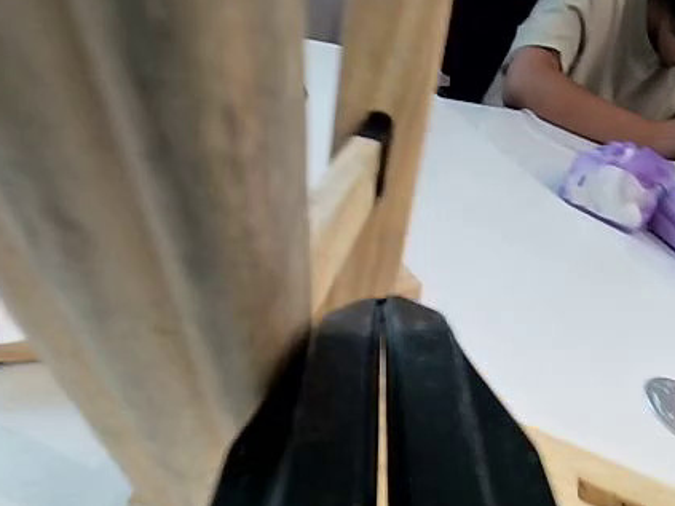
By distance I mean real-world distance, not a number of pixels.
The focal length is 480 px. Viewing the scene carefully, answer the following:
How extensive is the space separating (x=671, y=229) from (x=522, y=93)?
42.9cm

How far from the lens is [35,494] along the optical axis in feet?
0.602

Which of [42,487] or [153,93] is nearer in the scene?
[153,93]

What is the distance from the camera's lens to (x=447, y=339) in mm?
76

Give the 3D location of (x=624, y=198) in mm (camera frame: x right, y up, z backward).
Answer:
(321, 60, -531)

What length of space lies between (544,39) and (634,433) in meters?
0.810

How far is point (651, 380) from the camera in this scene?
1.041ft

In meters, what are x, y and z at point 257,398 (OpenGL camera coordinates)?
(-0.013, -0.023, -0.076)

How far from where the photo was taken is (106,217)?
0.067 m

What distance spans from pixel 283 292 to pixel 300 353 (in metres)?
0.011

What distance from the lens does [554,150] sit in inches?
28.80

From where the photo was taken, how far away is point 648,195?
529 mm

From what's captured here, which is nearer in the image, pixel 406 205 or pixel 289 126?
pixel 289 126

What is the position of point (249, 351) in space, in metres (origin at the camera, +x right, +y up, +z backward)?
(-0.013, -0.014, -0.070)

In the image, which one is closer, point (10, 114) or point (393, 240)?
point (10, 114)

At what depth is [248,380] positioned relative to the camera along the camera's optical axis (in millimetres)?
73

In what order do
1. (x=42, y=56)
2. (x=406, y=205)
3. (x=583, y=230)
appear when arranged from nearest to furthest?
(x=42, y=56)
(x=406, y=205)
(x=583, y=230)

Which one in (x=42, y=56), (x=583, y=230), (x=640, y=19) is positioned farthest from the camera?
(x=640, y=19)

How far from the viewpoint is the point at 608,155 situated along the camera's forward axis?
0.550 meters

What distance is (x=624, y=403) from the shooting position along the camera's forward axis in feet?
0.972

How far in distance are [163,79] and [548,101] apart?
91.5 cm

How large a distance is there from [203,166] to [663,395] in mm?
355

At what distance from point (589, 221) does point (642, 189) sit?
0.065 m
